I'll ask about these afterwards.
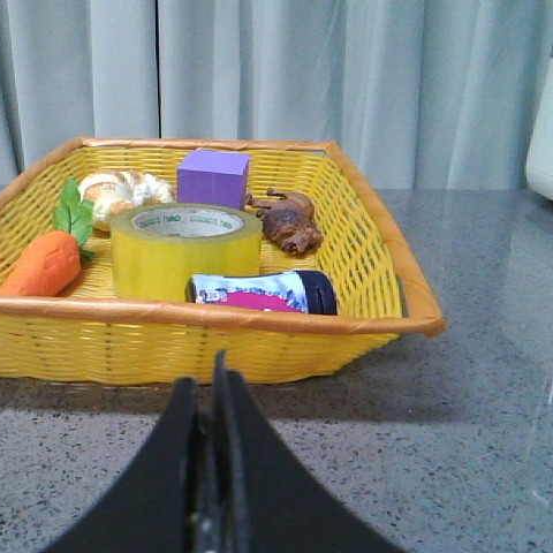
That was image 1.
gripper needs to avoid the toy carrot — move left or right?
right
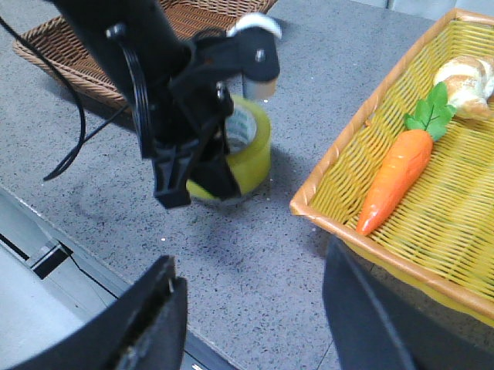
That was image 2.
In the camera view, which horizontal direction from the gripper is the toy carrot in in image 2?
right
